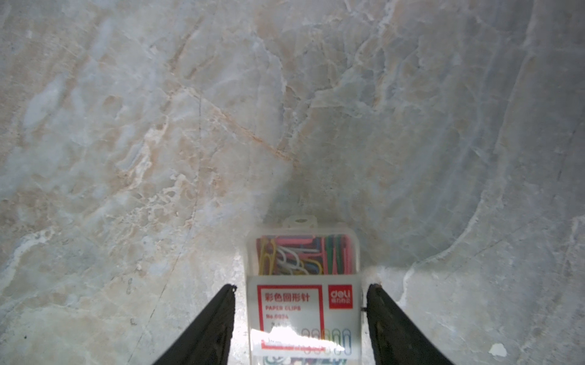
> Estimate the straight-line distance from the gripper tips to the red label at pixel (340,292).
0.020 meters
